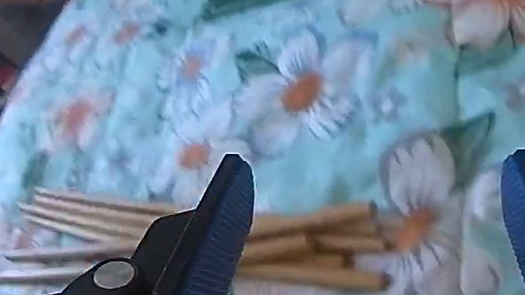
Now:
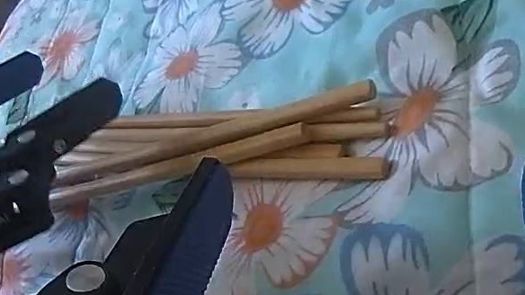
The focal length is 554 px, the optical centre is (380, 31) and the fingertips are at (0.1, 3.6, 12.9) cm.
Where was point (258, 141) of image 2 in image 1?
[265, 246]
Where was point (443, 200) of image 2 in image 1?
out of view
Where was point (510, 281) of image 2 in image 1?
out of view
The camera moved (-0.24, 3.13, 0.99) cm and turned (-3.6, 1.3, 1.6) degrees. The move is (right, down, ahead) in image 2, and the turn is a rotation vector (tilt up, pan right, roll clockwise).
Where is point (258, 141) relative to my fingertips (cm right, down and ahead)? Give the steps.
Match in image 1: (265, 246)
Lens distortion: too large to triangulate
Estimated depth ≈ 18.8 cm
Right of the camera ≈ -4.3 cm
Down from the camera ≈ 3.9 cm
Offset = (right, down, depth) - fingertips = (-4.3, 3.9, 18.8) - (0.1, 3.6, 12.9) = (-4.4, 0.3, 5.9) cm
Is that point where the fingertips would close? no
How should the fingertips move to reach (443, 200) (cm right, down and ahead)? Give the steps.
Match in image 1: out of view, so can't triangulate
Estimated depth ≈ 15.4 cm
Right of the camera ≈ 1.8 cm
Down from the camera ≈ 4.9 cm
Offset = (right, down, depth) - fingertips = (1.8, 4.9, 15.4) - (0.1, 3.6, 12.9) = (1.7, 1.3, 2.5) cm
Is that point where the fingertips would close? no
